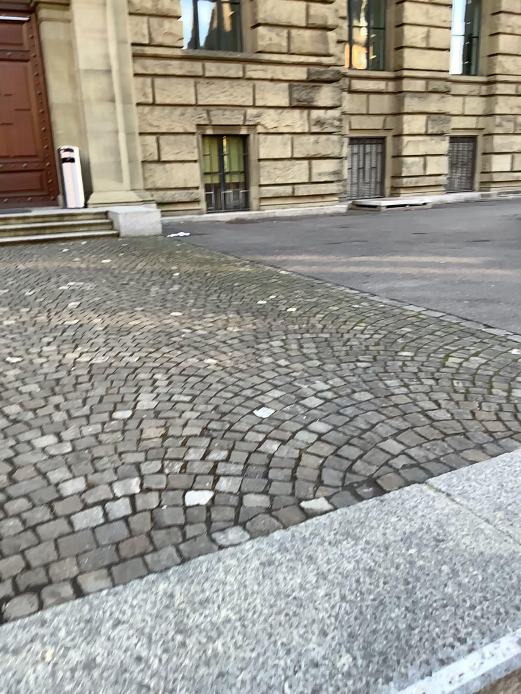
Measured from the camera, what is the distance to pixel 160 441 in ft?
7.71

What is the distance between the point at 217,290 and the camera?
4934 millimetres

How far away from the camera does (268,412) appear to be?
261 centimetres

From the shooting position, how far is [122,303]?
4.56m

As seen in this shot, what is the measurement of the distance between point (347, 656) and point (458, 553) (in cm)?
50

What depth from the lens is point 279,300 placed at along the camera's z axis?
180 inches

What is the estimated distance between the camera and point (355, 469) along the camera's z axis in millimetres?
2125

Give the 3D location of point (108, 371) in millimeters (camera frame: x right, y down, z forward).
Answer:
(-822, 175, 3131)

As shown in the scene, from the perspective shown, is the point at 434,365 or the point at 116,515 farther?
the point at 434,365

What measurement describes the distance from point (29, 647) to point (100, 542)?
1.33 ft

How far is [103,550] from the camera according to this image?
1.71 m

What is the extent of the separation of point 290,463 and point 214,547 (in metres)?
0.55

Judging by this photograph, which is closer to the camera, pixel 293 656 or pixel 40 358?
pixel 293 656

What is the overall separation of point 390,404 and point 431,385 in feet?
1.06

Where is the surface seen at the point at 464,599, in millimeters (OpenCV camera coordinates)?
(521, 661, 1462)

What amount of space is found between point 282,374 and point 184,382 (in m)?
0.52

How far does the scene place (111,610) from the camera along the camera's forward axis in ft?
4.83

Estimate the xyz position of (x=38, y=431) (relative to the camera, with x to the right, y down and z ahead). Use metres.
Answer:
(-0.95, 0.39, 2.47)

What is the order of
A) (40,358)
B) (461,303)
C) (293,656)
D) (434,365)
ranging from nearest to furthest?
(293,656) → (434,365) → (40,358) → (461,303)

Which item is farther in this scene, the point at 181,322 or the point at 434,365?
the point at 181,322

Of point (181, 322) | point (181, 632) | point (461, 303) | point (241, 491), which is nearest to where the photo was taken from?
point (181, 632)

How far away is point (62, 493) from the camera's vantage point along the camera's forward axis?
6.58 feet

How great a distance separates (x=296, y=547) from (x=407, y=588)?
34 centimetres
